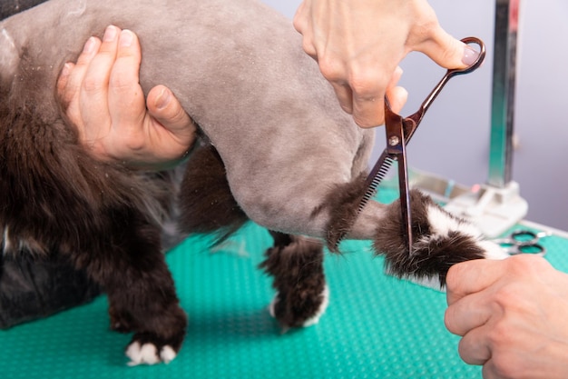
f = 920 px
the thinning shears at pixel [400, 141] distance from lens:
72 cm.
